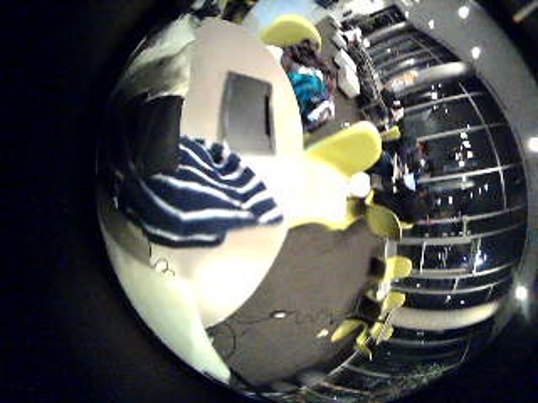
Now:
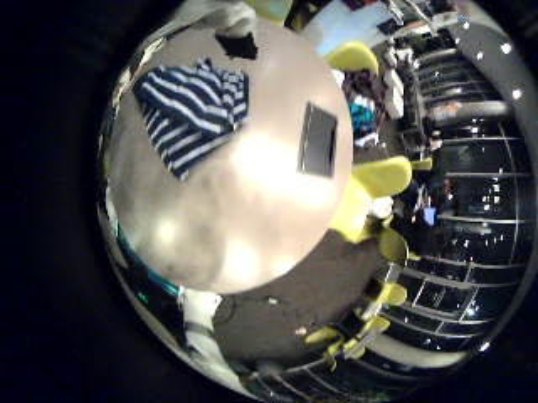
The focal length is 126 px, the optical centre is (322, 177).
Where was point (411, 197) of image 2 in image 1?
[386, 169]
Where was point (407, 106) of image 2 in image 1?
[363, 83]
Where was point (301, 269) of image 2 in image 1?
[296, 274]
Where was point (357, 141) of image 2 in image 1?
[309, 115]
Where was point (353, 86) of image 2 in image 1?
[294, 58]
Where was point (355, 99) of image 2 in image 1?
[297, 70]
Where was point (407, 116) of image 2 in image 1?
[365, 93]
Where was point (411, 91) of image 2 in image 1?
[364, 69]
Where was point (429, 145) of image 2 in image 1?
[392, 115]
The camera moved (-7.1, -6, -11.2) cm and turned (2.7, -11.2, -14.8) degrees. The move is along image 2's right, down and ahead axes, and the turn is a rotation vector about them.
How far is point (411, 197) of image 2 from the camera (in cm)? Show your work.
In image 1: (386, 169)
Lens distortion: too large to triangulate
Estimated depth: about 176.3 cm
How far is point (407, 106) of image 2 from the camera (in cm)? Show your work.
In image 1: (363, 83)
Lens distortion: too large to triangulate
Estimated depth: about 322.0 cm
